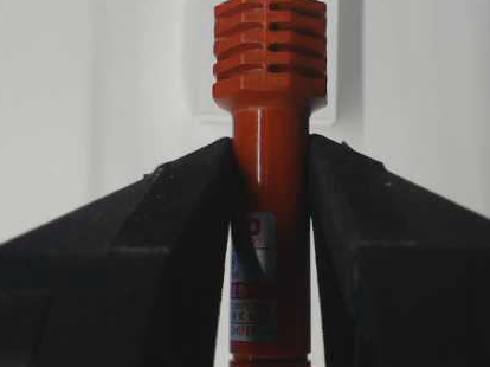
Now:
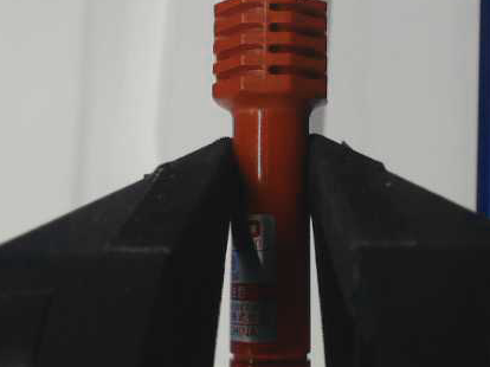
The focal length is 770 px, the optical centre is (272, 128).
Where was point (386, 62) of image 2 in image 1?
out of view
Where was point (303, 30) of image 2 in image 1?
on the gripper
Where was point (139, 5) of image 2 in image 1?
out of view
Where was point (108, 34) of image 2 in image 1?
out of view
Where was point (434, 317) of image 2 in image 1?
on the gripper
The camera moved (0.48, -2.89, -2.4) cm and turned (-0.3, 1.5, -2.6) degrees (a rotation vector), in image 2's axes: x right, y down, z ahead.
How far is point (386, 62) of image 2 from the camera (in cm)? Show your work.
In image 1: out of view, so can't triangulate
Depth by eye ~ 34.9 cm
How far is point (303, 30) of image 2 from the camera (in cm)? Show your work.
In image 1: it moves with the camera, so can't triangulate
Depth by eye ~ 15.5 cm
